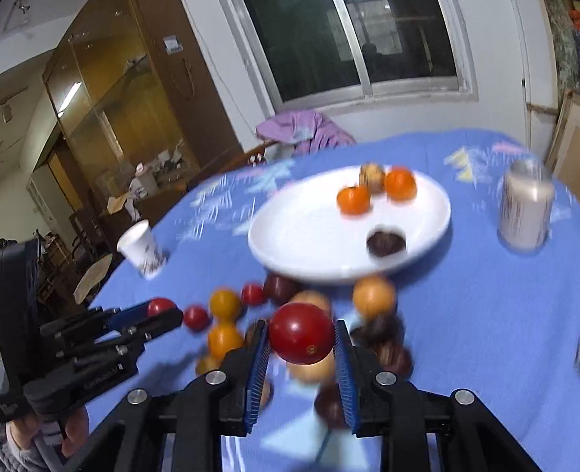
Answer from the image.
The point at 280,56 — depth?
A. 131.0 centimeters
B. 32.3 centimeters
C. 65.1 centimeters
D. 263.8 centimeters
A. 131.0 centimeters

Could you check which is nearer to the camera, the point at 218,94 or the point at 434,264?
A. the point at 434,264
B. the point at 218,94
A. the point at 434,264

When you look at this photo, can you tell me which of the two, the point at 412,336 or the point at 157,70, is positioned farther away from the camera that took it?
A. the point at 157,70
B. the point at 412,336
A. the point at 157,70

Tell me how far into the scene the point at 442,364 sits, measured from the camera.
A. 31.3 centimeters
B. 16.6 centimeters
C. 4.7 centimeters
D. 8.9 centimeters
B. 16.6 centimeters

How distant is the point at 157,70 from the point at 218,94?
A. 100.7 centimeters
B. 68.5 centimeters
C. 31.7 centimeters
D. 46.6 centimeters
D. 46.6 centimeters

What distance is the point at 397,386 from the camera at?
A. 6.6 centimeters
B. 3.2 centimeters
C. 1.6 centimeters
A. 6.6 centimeters

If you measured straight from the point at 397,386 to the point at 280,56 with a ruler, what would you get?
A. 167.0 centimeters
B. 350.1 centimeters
A. 167.0 centimeters

